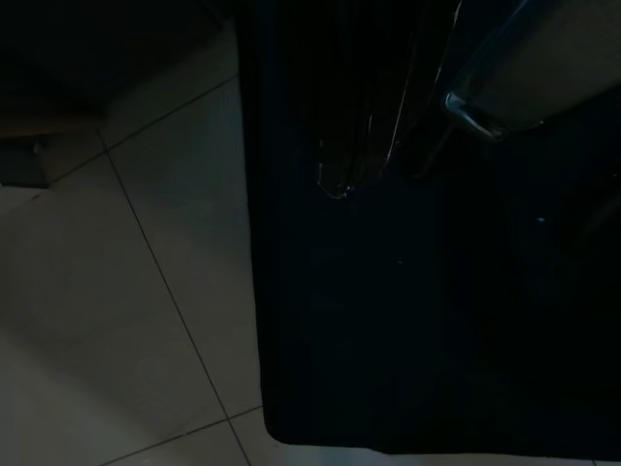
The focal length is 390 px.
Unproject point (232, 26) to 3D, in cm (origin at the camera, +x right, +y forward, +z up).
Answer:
(-15.6, 75.9, 41.6)

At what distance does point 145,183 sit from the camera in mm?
820

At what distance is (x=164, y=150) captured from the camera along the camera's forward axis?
0.811 metres

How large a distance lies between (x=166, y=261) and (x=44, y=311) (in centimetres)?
32.0

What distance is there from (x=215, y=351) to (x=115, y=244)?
31.6cm

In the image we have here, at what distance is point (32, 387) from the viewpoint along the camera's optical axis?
87.9 centimetres

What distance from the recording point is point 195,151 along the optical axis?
2.624 feet

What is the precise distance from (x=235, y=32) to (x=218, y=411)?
765 mm

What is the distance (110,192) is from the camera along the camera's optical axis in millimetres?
830

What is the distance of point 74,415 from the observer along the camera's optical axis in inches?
33.96

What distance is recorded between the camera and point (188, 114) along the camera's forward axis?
31.43 inches

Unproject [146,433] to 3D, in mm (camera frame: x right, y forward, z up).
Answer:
(-359, 835, -423)

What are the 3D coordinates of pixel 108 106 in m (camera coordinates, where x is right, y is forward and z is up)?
(-0.432, 0.819, 0.281)

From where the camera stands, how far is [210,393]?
0.806 m

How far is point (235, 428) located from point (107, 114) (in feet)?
2.348

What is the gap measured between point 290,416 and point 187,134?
1.999 ft

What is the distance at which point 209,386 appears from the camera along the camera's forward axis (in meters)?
0.805

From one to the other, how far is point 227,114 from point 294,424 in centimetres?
63.7
